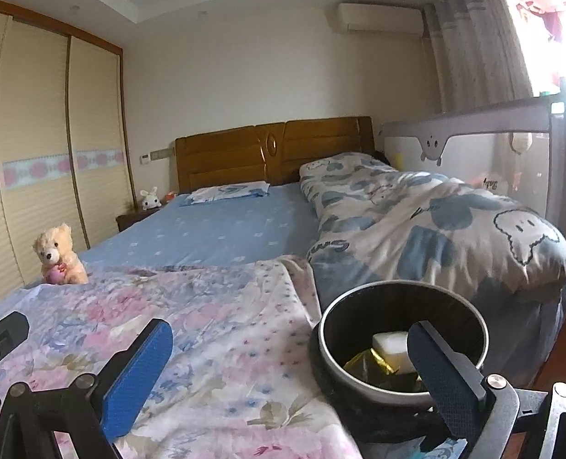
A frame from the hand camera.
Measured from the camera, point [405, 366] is 25.3 cm away.
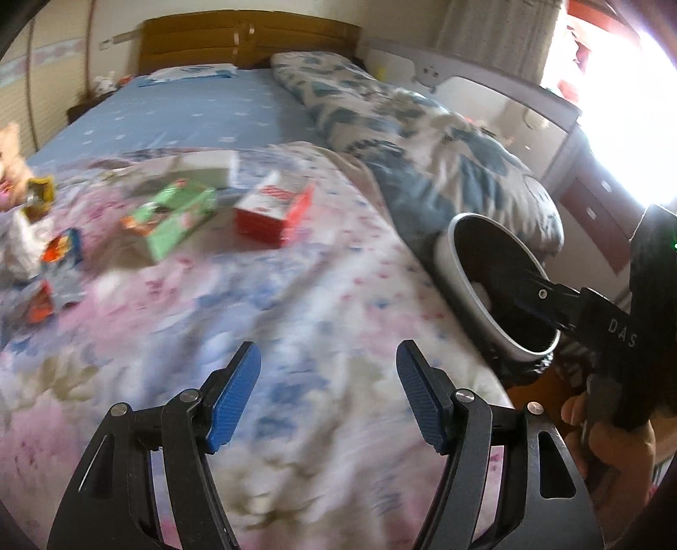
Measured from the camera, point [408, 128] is 51.9 cm away.
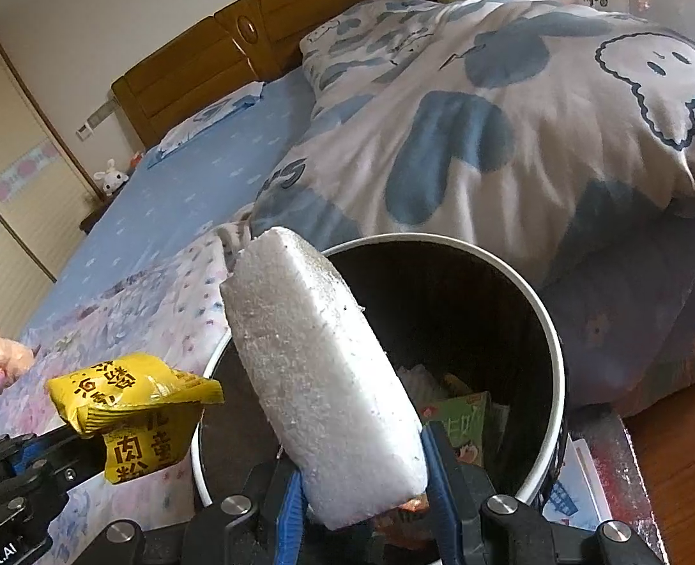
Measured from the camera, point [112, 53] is 180.5 cm away.
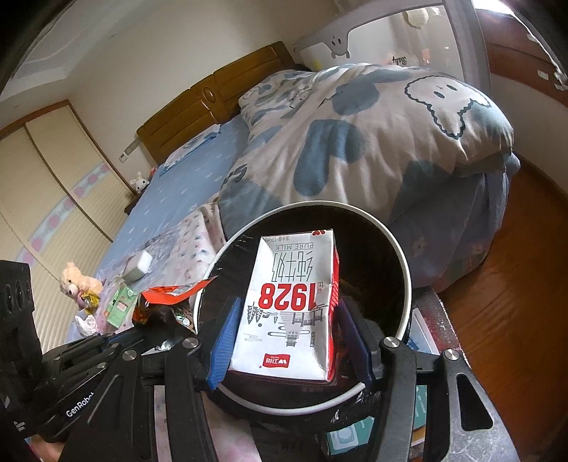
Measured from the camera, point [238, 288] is 24.5 cm away.
